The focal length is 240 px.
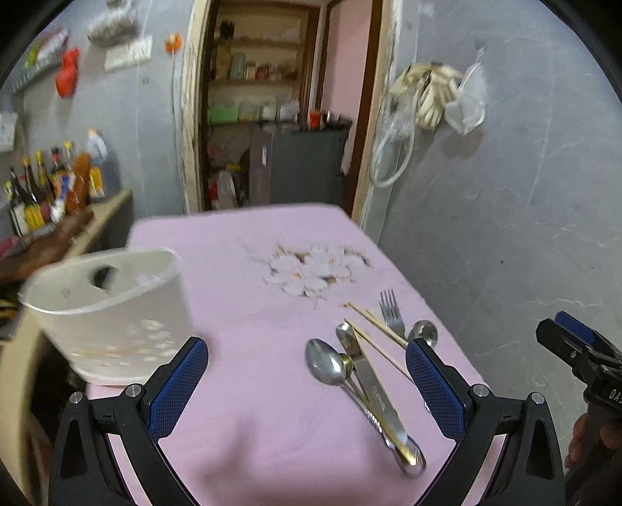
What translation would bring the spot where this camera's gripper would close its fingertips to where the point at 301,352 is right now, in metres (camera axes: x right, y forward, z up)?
(-0.006, 0.129, -0.057)

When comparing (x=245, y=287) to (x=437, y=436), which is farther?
(x=245, y=287)

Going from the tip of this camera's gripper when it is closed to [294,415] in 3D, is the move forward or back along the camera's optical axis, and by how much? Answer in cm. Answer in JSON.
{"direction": "forward", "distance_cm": 6.8}

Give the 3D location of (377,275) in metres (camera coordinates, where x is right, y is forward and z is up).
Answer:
(0.117, 0.390, -0.007)

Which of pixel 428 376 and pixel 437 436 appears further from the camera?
pixel 437 436

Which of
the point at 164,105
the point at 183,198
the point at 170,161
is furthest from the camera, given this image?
the point at 183,198

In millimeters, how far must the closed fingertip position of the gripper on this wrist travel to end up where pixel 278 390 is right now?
127

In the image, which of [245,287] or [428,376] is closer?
[428,376]

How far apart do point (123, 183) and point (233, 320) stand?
734 mm

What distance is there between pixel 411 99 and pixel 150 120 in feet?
2.877

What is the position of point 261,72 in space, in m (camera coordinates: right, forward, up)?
(-0.380, 1.451, 1.636)

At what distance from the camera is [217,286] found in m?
0.332

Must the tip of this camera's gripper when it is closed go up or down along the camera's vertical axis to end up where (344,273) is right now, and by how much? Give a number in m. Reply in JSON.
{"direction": "up", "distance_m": 0.031}

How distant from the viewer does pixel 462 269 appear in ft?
2.270

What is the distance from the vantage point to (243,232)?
451 mm

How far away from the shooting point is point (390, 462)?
6.27 inches

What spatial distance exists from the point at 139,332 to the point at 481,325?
2.816 feet

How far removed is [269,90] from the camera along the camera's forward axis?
1.620m

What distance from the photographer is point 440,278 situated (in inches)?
31.44

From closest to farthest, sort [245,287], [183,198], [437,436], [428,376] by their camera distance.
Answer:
[428,376], [437,436], [245,287], [183,198]

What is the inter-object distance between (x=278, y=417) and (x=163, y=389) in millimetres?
163

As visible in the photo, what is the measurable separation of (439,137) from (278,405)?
0.910m

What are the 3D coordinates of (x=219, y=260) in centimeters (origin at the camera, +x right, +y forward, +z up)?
(-14.5, 37.8, 1.8)

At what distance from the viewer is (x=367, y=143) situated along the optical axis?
0.874 meters

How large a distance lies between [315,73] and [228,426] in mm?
2172

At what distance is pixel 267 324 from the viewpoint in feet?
0.944

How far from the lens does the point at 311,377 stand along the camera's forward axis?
0.235m
